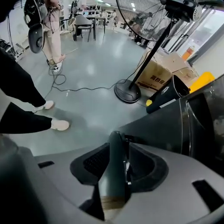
How much distance lies between the cardboard box at (x=161, y=76) and point (x=98, y=136), point to point? (Unit: mm) No need to be exact.
Answer: 1107 mm
camera to point (x=96, y=90) longer than camera to point (x=98, y=136)?
Answer: Yes
is the cardboard box at (x=161, y=76) further away than 400 mm from cam
Answer: Yes
Which of point (x=62, y=79) and point (x=119, y=68) is the camera farther from?
Answer: Point (x=119, y=68)
Can you tell how far point (x=73, y=147) is from the camera? (Unit: mm) No need to be exact.
Answer: 614 mm
what is distance of point (x=164, y=91) to the camera
(Unit: mm) No need to be exact.
Answer: 583 mm
Checking: how far is point (x=96, y=90) from point (x=164, y=91)? (Unit: mm) No need to be exact.
Answer: 831 mm
What's the distance from my viewpoint to point (x=107, y=67)? (Unit: mm) No need to be exact.
Answer: 1020 mm
